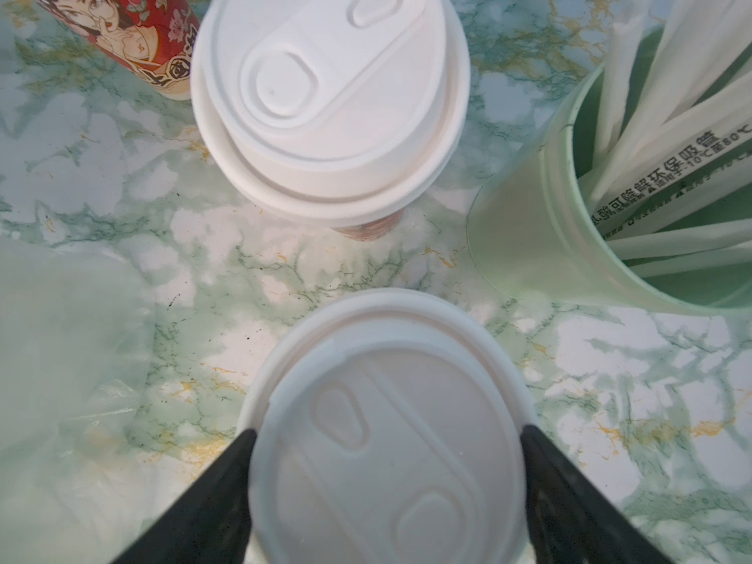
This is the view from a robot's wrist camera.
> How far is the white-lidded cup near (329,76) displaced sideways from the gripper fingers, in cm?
Looks like 1.6 centimetres to the left.
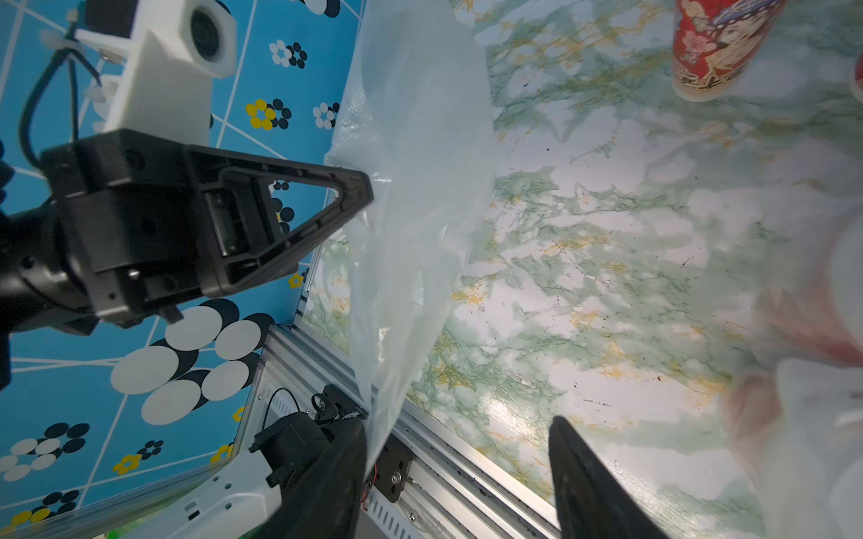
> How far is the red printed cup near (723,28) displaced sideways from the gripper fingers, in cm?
Looks like 19.9 centimetres to the right.
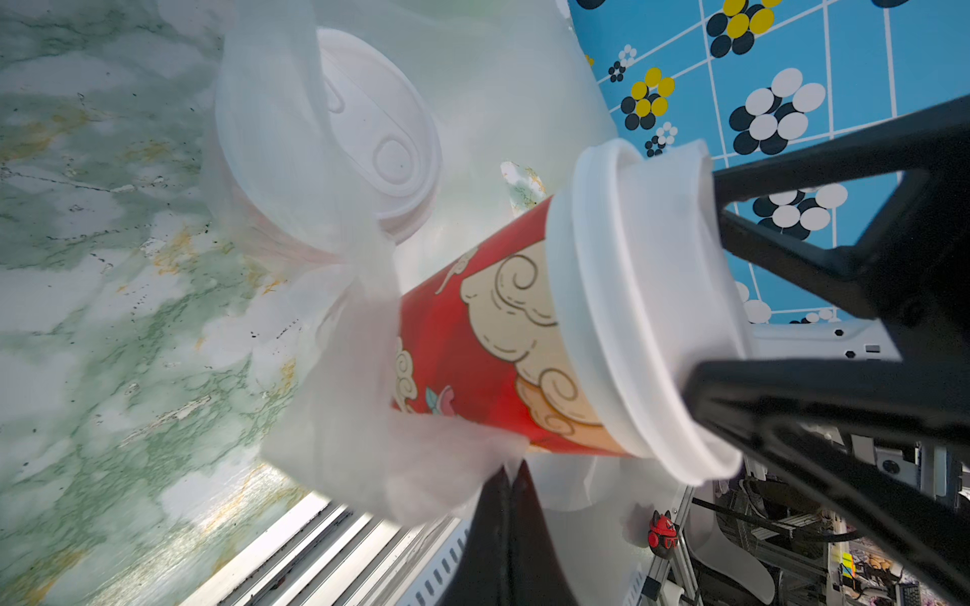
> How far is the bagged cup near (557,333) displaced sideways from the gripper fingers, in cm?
Looks like 1.4 centimetres to the right.
